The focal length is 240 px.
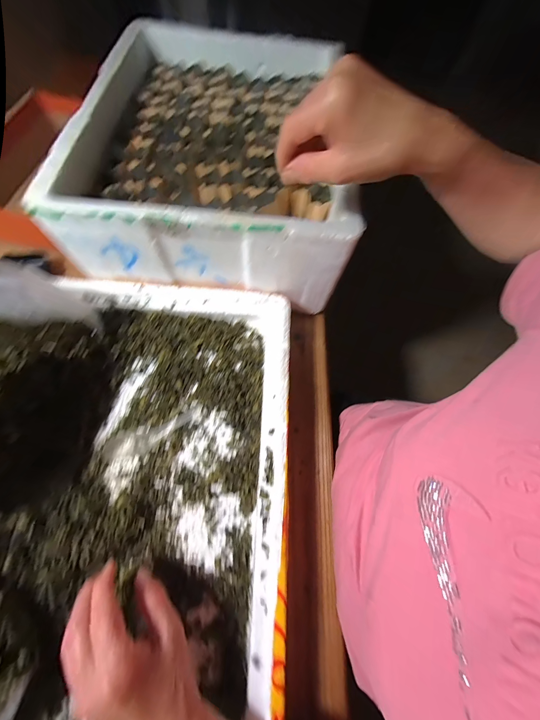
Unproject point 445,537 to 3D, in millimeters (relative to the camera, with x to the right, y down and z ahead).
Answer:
(116, 117, 161)

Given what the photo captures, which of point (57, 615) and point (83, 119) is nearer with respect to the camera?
point (57, 615)

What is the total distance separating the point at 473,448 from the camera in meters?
0.168

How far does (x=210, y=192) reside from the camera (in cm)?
33.9

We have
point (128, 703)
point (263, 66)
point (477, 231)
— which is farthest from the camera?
point (263, 66)

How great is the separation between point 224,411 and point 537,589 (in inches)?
11.30

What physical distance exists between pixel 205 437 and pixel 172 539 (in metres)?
0.112

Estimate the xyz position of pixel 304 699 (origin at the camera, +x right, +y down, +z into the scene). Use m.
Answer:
(0.035, 0.346, 0.249)

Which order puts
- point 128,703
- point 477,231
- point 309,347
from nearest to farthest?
point 128,703
point 477,231
point 309,347

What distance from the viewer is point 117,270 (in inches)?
13.40

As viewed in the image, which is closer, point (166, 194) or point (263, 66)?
point (166, 194)

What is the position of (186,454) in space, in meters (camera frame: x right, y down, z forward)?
(-0.105, 0.118, 0.307)

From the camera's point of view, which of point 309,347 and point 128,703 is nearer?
point 128,703

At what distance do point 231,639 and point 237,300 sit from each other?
385 millimetres

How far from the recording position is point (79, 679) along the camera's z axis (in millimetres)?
176

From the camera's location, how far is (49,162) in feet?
0.939

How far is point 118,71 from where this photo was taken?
374 mm

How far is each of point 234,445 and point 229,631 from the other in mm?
177

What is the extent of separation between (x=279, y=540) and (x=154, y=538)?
0.460 ft

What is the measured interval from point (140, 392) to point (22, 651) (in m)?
0.240

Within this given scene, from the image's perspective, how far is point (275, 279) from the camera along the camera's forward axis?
339 millimetres

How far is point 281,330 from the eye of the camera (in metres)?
0.344

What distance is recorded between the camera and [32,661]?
206mm
